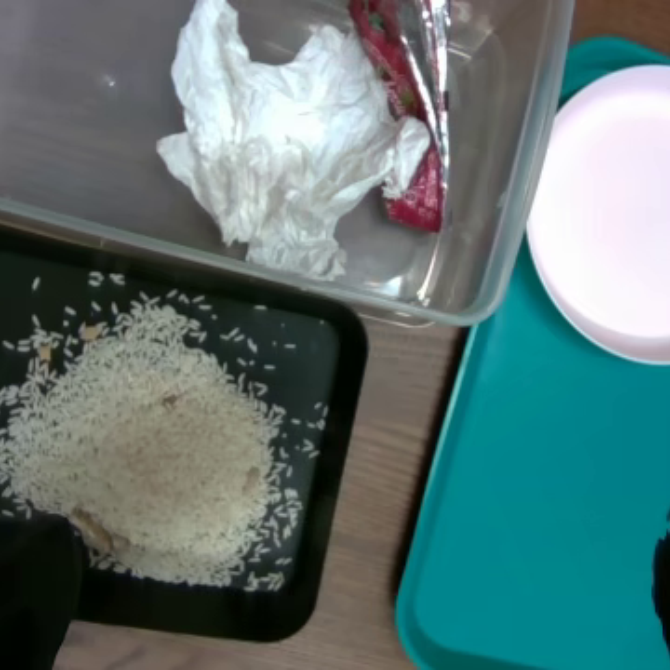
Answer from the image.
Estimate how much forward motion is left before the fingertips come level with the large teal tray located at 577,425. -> 25.5cm
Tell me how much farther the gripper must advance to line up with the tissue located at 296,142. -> 27.1cm
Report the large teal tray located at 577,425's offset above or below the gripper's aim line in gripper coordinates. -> down by 15.1cm
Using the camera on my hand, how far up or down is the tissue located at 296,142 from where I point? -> up by 2.3cm
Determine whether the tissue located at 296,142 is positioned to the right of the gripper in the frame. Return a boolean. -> false
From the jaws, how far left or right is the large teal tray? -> right by 13.5cm
